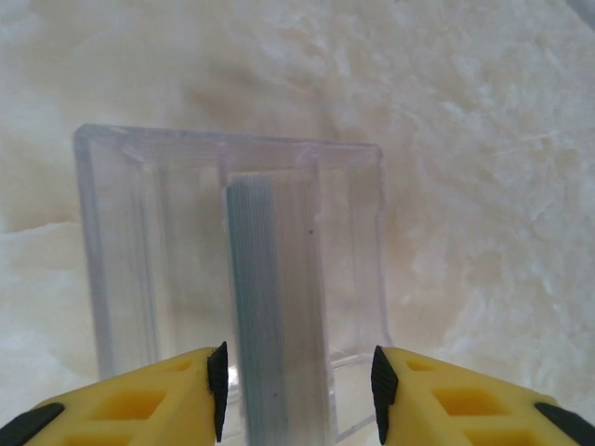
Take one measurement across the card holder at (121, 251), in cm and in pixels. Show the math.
Actual size ≈ 13.9 cm
Opposite edges: (90, 285), (384, 285)
Apparent size = 384 - 90 = 294 px
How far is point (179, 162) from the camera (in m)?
0.149
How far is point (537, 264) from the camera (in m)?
0.263
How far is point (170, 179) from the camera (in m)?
0.147
